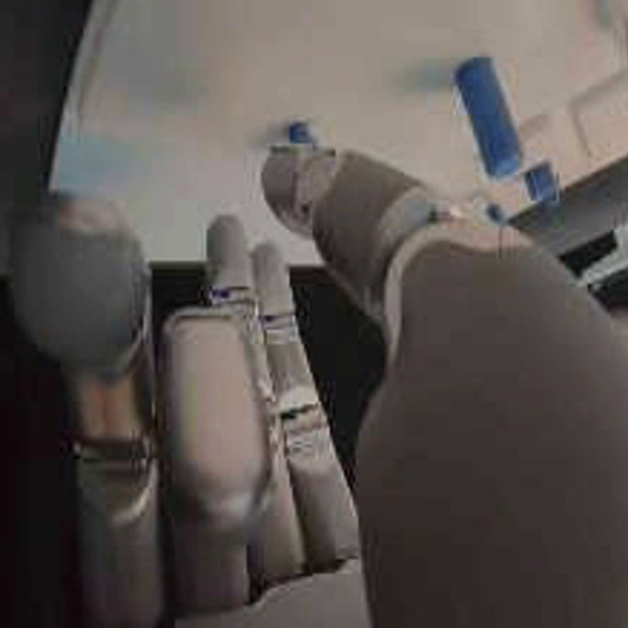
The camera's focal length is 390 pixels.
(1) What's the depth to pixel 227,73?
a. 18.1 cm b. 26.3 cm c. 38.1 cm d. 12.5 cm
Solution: d
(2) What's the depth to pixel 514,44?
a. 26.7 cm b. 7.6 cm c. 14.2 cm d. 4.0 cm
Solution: c
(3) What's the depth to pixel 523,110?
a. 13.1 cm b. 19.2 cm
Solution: b
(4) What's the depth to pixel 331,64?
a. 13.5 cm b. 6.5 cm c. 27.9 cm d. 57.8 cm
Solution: a
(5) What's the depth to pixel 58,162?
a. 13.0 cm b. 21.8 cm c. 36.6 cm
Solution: a
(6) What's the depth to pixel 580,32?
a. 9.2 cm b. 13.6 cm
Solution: b
